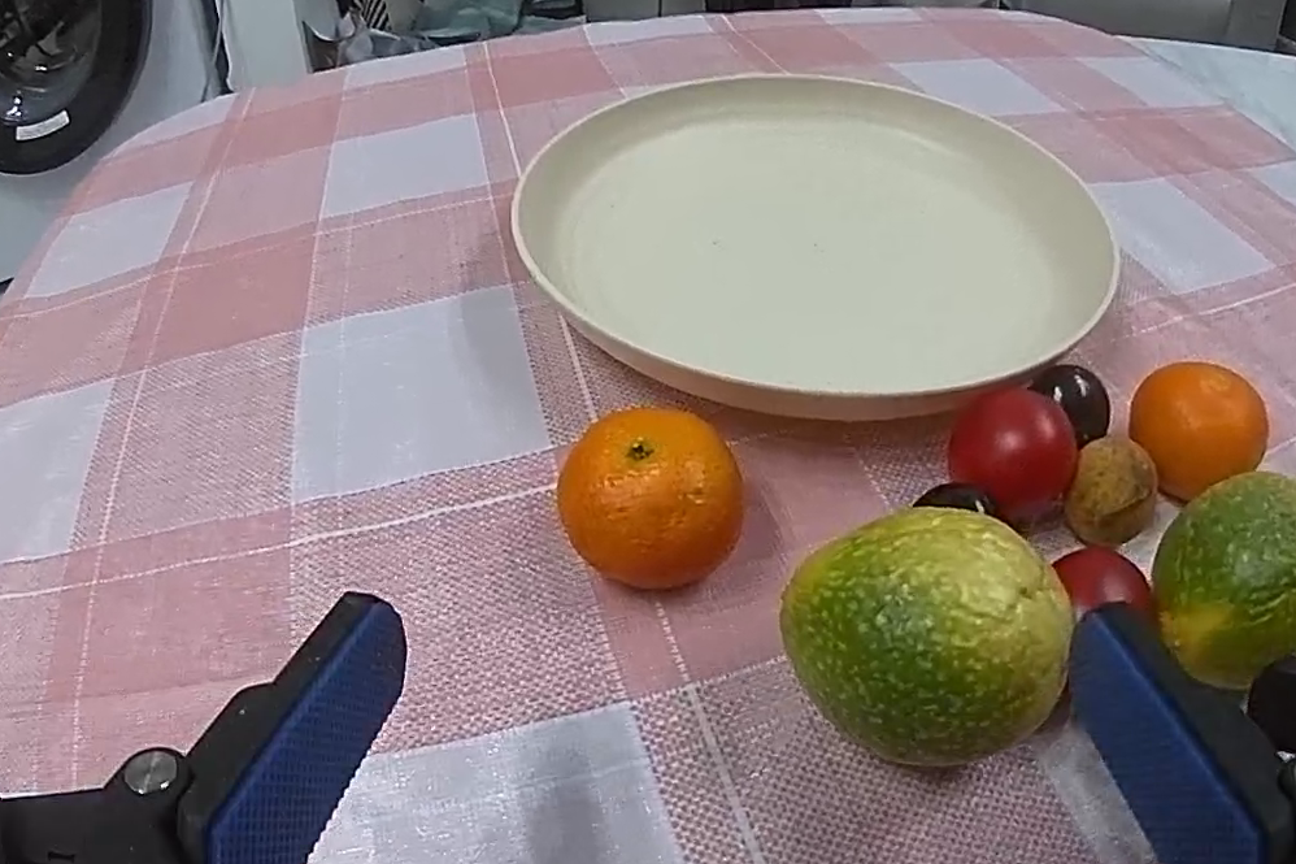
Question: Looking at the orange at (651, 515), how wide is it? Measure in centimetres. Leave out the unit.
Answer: 3.9

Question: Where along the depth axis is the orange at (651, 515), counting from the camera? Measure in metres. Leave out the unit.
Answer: 0.153

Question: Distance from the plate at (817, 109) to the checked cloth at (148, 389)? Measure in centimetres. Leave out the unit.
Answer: 27.6

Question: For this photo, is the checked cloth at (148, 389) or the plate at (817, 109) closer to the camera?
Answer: checked cloth

